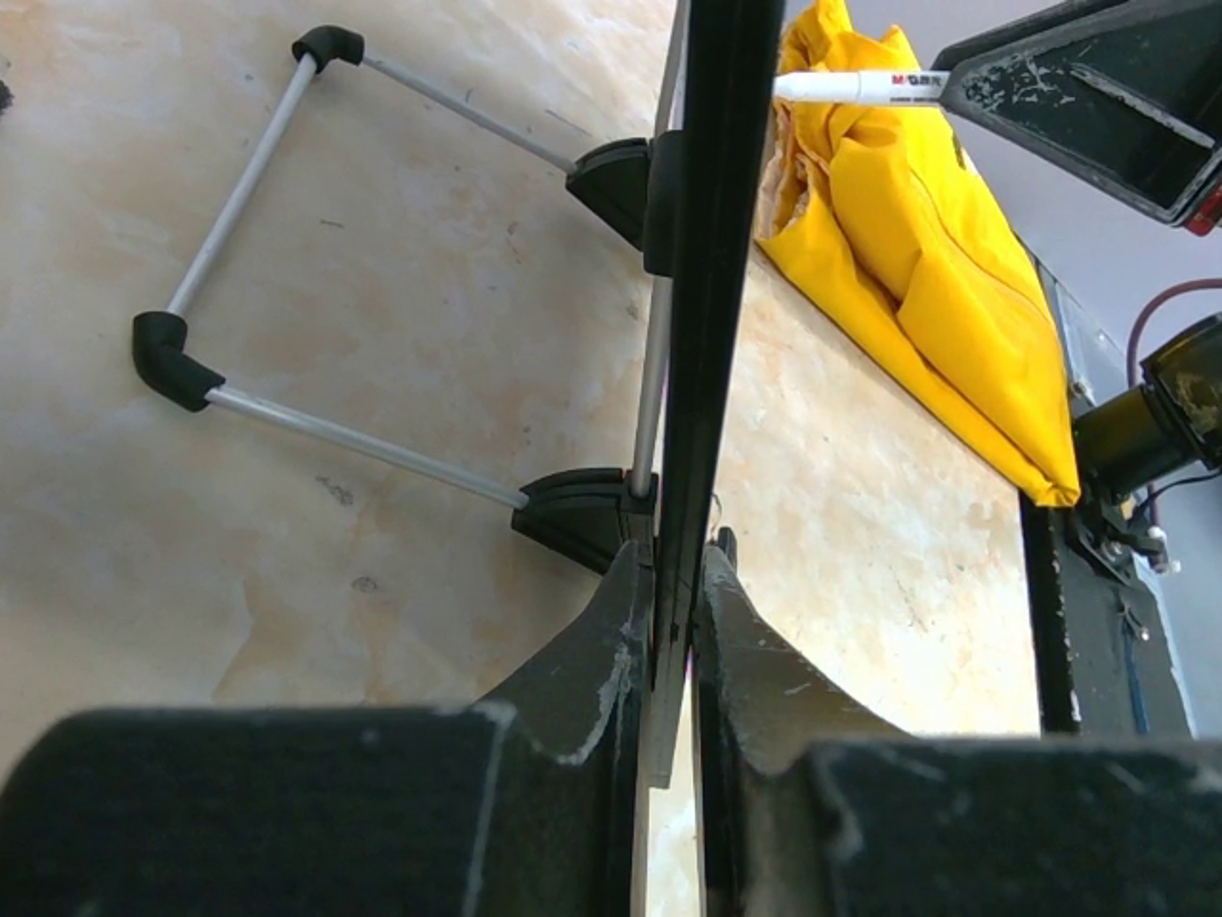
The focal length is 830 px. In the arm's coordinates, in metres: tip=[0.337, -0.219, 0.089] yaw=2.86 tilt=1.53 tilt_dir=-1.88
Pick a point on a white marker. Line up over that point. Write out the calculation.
White marker: at (863, 86)
Spot straight below the gripper: (476, 706)
Offset right in the picture ≈ 0.049 m
Offset up in the picture ≈ 0.169 m
Picture right, in the arm's axes = (cos(yaw), sin(yaw)) = (cos(2.86), sin(2.86)) = (-0.961, 0.278)
Picture up, in the arm's axes = (-sin(yaw), cos(yaw)) = (-0.278, -0.961)
Move = offset right * picture right + offset up * picture up = 0.049 * (-0.961, 0.278) + 0.169 * (-0.278, -0.961) = (-0.094, -0.149) m
Target = tip + move = (0.337, -0.219) + (-0.094, -0.149) = (0.243, -0.368) m
Distance to move = sqrt((-0.094)^2 + (-0.149)^2) = 0.176 m
Lined up already (within 0.02 m)? 0.176 >= 0.02, so no
